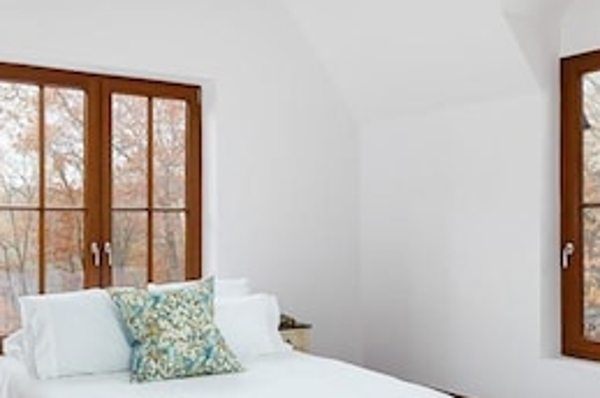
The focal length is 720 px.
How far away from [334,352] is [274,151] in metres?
1.45

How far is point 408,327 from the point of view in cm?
489

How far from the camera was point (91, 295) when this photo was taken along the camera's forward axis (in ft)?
10.5

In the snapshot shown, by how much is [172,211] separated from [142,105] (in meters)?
0.67

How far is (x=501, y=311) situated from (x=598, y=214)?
75cm

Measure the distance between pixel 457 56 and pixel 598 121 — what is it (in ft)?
2.67

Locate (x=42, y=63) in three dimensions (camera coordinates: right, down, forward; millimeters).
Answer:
(-1403, -737, 3777)

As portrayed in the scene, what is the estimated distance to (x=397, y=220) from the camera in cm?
500

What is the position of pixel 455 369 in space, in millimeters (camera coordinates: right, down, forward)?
(926, 1058, 4633)

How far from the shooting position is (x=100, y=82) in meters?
4.04

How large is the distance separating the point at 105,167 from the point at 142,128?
362 mm

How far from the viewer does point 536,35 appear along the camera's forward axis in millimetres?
4157

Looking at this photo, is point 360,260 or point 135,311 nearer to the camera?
point 135,311

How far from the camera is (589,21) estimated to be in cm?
411

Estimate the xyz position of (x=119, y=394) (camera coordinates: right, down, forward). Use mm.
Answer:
(-684, 738, 2618)

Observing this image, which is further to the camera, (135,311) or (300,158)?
(300,158)

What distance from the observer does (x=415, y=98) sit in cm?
480

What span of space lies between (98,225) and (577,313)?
2.69 meters

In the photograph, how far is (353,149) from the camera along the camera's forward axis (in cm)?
522

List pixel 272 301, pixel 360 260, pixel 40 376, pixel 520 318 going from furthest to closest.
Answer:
pixel 360 260 → pixel 520 318 → pixel 272 301 → pixel 40 376

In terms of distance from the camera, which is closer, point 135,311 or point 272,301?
point 135,311

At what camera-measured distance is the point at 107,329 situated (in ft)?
10.1

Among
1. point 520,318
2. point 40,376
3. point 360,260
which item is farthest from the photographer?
point 360,260
